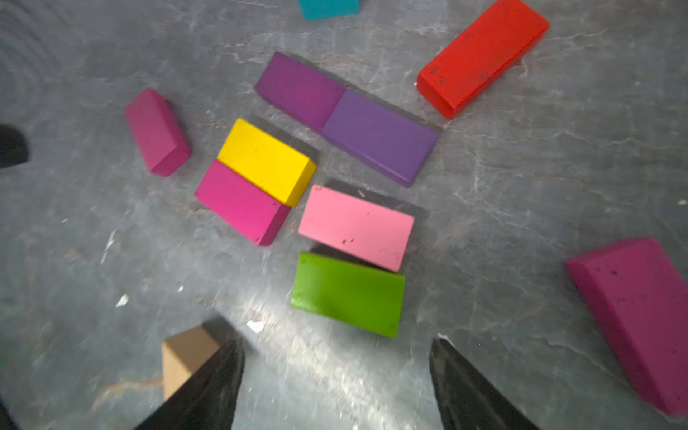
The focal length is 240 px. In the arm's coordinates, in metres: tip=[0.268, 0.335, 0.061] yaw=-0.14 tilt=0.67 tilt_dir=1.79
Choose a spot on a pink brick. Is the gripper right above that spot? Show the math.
Pink brick: at (354, 226)
Where the gripper would land: (355, 327)
Offset right in the picture ≈ 0.000 m
Offset up in the picture ≈ 0.050 m
Picture right, in the arm's axes = (cos(yaw), sin(yaw)) = (cos(-0.14), sin(-0.14)) = (0.990, -0.140)
Picture up, in the arm's axes = (-sin(yaw), cos(yaw)) = (0.140, 0.990)
Move = offset right × picture right + offset up × picture up = 0.000 × (0.990, -0.140) + 0.050 × (0.140, 0.990) = (0.007, 0.050) m
New position = tip + move = (0.268, 0.335) + (0.007, 0.050) = (0.275, 0.385) m
Distance to move = √(0.007² + 0.050²) = 0.050 m
Lined up (within 0.02 m)? 0.050 ≥ 0.02, so no
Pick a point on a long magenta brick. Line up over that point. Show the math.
Long magenta brick: at (156, 132)
Where the gripper would land: (355, 327)
Offset right in the picture ≈ -0.148 m
Offset up in the picture ≈ 0.119 m
Picture right, in the arm's axes = (cos(yaw), sin(yaw)) = (cos(-0.14), sin(-0.14)) = (0.990, -0.140)
Picture up, in the arm's axes = (-sin(yaw), cos(yaw)) = (0.140, 0.990)
Move = offset right × picture right + offset up × picture up = -0.148 × (0.990, -0.140) + 0.119 × (0.140, 0.990) = (-0.130, 0.139) m
New position = tip + move = (0.268, 0.335) + (-0.130, 0.139) = (0.138, 0.474) m
Distance to move = √((-0.130)² + 0.139²) = 0.190 m
Lined up before moving (within 0.02 m)? 0.190 ≥ 0.02, so no
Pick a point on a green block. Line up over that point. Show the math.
Green block: at (352, 293)
Where the gripper would land: (355, 327)
Offset right in the picture ≈ -0.001 m
Offset up in the picture ≈ 0.017 m
Picture right, in the arm's axes = (cos(yaw), sin(yaw)) = (cos(-0.14), sin(-0.14)) = (0.990, -0.140)
Picture up, in the arm's axes = (-sin(yaw), cos(yaw)) = (0.140, 0.990)
Move = offset right × picture right + offset up × picture up = -0.001 × (0.990, -0.140) + 0.017 × (0.140, 0.990) = (0.001, 0.017) m
New position = tip + move = (0.268, 0.335) + (0.001, 0.017) = (0.269, 0.352) m
Distance to move = √(0.001² + 0.017²) = 0.017 m
Lined up before moving (within 0.02 m)? 0.017 < 0.02, so yes
